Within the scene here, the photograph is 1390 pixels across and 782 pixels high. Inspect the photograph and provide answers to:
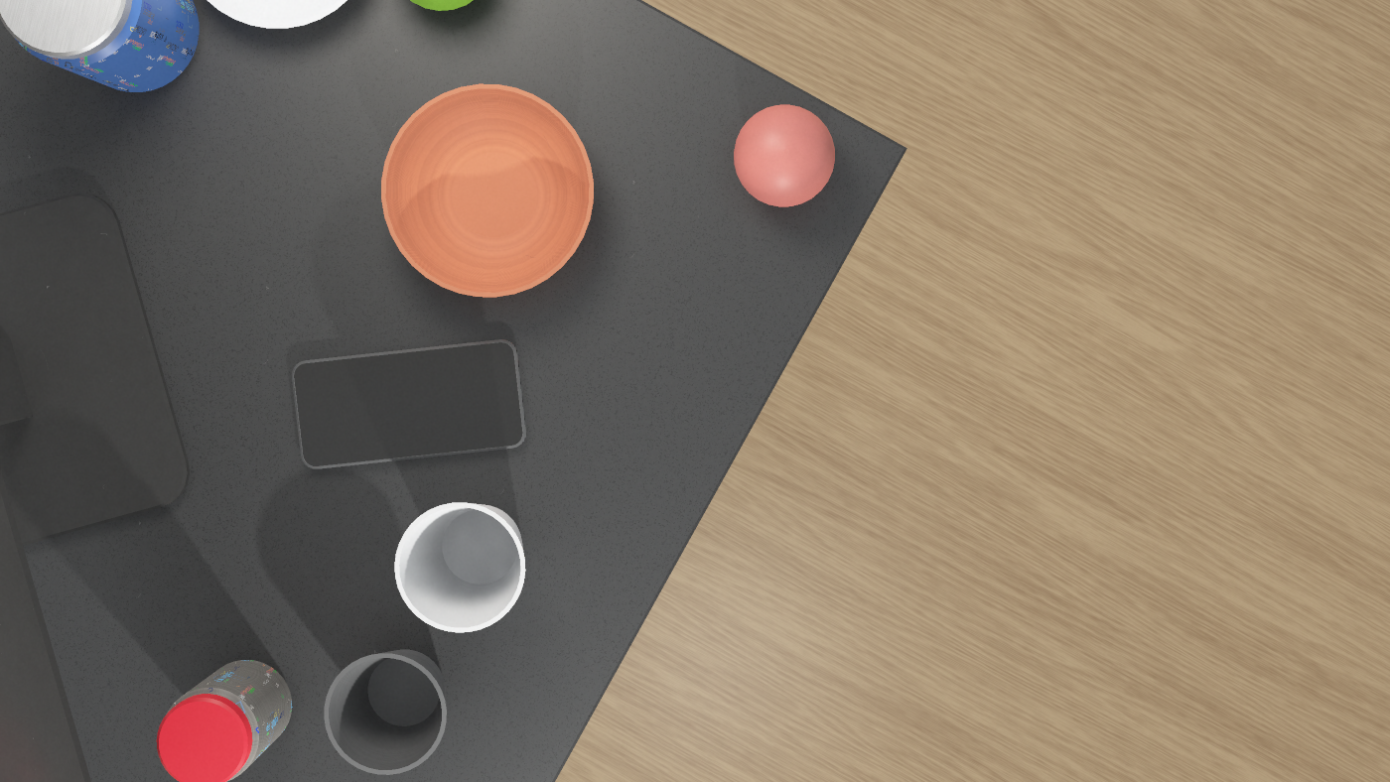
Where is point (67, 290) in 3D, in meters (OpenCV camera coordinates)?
(-0.423, -0.068, 1.180)

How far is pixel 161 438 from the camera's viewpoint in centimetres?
118.4

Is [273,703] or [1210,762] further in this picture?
[1210,762]

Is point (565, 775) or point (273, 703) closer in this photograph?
point (273, 703)

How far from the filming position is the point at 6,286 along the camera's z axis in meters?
1.180

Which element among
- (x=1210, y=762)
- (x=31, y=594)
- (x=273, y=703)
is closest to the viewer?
(x=31, y=594)

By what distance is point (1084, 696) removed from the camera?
7.070 feet

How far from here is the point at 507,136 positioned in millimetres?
1178

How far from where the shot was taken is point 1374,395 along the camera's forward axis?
84.23 inches

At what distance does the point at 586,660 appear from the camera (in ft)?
3.937

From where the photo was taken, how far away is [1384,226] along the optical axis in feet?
6.991

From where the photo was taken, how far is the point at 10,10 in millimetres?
1037

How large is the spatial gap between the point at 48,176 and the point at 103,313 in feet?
0.333

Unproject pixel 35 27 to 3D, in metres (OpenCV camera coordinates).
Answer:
(-0.391, -0.216, 1.037)

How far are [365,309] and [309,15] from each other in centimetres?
19.8

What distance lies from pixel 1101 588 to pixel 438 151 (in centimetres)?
125.2

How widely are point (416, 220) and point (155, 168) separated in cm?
18.5

